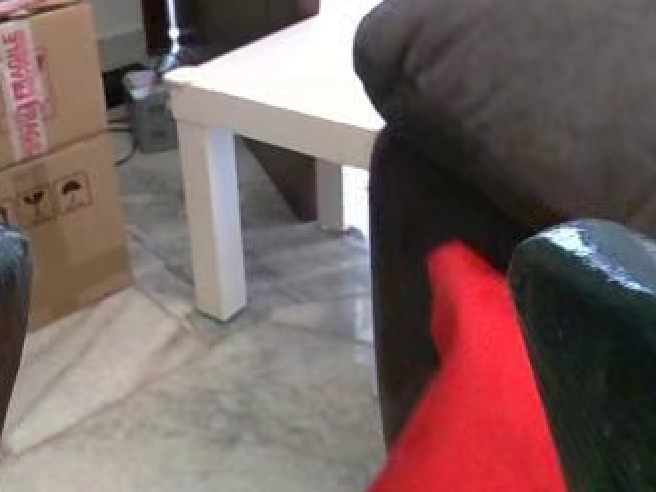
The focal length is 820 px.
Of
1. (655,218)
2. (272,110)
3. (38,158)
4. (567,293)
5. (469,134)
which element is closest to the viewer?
(567,293)

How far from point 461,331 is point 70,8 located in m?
0.77

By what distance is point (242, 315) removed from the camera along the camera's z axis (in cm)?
111.5

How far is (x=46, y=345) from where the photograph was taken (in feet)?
3.46

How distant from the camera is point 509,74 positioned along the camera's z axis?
38.5 centimetres

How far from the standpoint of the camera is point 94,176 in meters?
1.06

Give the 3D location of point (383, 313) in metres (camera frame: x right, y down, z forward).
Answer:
(0.035, 0.045, 0.560)

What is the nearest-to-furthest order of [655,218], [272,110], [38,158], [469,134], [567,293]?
[567,293], [655,218], [469,134], [272,110], [38,158]

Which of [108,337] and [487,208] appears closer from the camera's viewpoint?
[487,208]

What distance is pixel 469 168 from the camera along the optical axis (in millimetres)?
409

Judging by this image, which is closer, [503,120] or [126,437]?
[503,120]

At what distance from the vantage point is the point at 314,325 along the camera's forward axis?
110.2 centimetres

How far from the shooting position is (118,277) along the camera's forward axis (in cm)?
114.9

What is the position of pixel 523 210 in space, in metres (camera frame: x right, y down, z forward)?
(0.089, -0.018, 0.392)

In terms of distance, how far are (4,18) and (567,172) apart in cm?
76.5

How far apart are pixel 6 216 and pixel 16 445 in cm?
28.4

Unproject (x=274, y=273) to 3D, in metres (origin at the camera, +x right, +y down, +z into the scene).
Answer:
(-0.082, 0.039, 1.198)

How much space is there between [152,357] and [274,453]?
0.741ft

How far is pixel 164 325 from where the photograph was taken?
1.10m

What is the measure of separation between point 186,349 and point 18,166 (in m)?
0.32

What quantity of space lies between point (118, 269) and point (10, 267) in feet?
3.58

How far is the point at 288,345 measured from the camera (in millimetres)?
1066

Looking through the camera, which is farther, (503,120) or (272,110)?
(272,110)
